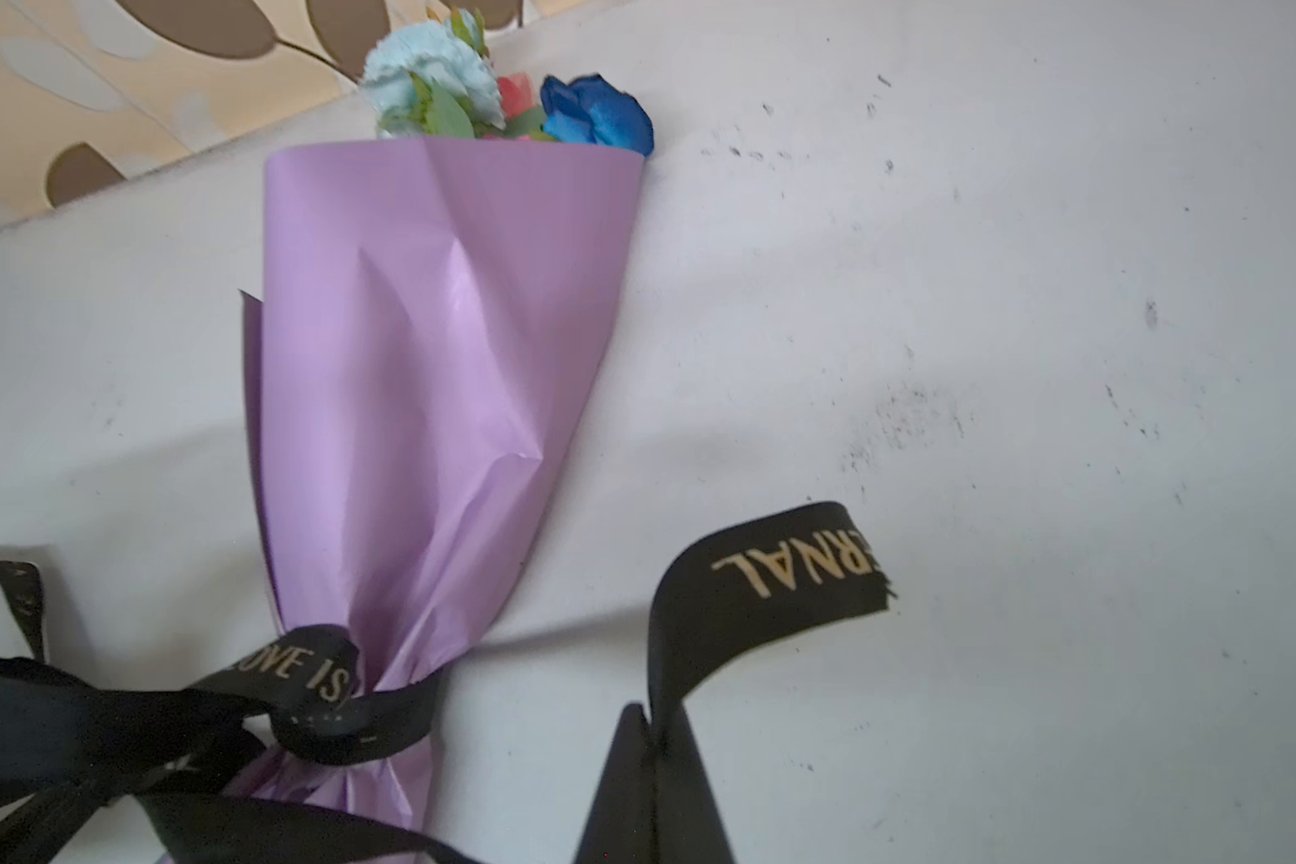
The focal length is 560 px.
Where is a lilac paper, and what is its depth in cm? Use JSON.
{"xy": [444, 251], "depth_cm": 21.9}
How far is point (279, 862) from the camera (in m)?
0.173
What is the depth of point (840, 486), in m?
0.247
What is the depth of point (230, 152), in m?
0.510
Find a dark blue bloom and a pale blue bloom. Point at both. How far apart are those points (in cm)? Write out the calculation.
Dark blue bloom: pixel (594, 112), depth ≈ 31.4 cm
Pale blue bloom: pixel (422, 50), depth ≈ 30.5 cm
Offset across the image ≈ 9.7 cm
Depth offset = 31.4 − 30.5 = 0.9 cm
Distance = √(offset across the image² + depth offset²) = √(9.7² + 0.9²) = 9.7 cm
